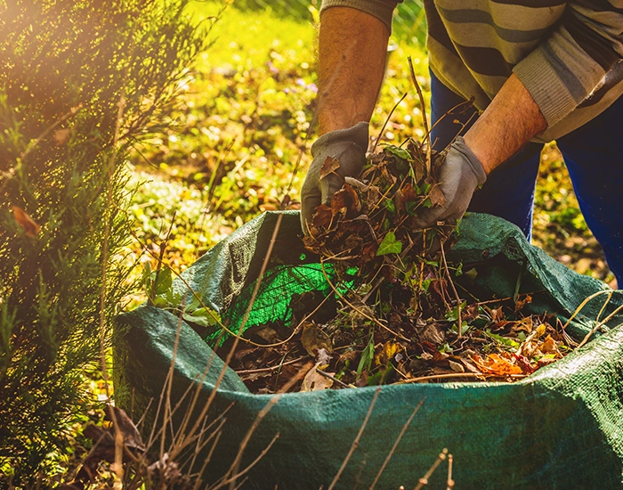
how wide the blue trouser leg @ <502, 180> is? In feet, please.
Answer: 0.5 feet
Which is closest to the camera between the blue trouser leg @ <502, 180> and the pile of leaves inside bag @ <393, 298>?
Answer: The pile of leaves inside bag
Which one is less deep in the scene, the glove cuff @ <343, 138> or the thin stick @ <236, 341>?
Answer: The thin stick
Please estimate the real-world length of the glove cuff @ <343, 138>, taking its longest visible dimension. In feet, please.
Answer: 0.3 feet
